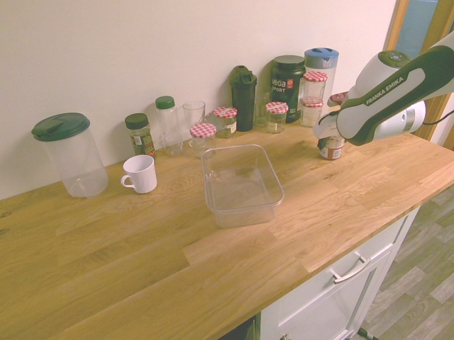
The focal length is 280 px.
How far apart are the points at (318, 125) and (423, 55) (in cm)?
33.6
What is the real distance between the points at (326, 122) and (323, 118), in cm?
1.6
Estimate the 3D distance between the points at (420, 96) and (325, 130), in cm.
30.2
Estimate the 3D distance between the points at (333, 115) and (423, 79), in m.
0.287
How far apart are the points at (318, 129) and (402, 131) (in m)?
0.211
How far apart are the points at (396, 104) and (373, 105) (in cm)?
4.6
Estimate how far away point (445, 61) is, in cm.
38.9
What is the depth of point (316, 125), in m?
0.746
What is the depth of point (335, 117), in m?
0.711
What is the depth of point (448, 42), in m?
0.392
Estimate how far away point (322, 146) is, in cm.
83.7
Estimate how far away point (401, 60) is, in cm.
55.6
